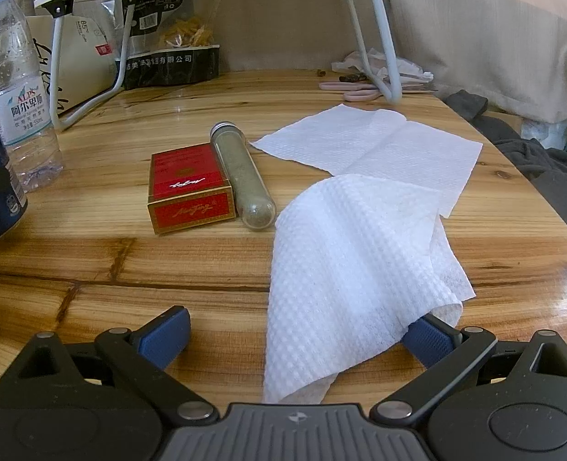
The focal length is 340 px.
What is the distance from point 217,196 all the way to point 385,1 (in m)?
0.541

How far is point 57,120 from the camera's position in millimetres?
385

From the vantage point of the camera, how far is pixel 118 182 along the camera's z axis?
269mm

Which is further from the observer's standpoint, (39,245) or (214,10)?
(214,10)

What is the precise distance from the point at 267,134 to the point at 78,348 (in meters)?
0.288

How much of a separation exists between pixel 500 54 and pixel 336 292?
653 millimetres

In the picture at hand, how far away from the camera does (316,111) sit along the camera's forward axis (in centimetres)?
39.3

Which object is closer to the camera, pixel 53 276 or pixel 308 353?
pixel 308 353

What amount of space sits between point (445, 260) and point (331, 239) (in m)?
0.063

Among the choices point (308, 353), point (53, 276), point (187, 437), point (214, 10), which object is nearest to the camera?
point (187, 437)

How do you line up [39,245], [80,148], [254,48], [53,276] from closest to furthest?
1. [53,276]
2. [39,245]
3. [80,148]
4. [254,48]

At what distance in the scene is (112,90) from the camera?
0.534m

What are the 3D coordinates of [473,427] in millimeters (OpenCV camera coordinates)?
(33, 35, 46)

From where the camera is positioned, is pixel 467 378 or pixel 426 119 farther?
pixel 426 119

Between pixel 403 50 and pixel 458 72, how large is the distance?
0.114m

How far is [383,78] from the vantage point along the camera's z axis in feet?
1.609

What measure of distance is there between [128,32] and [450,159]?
0.580 metres

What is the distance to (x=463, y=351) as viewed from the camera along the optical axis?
7.4 cm

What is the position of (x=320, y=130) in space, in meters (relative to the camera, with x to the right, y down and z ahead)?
(0.038, -0.102, 0.337)

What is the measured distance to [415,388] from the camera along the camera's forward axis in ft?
0.201

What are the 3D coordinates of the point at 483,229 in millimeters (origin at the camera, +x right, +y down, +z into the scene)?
(137, -1, 204)

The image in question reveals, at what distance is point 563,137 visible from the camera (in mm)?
528

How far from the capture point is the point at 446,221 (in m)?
0.212
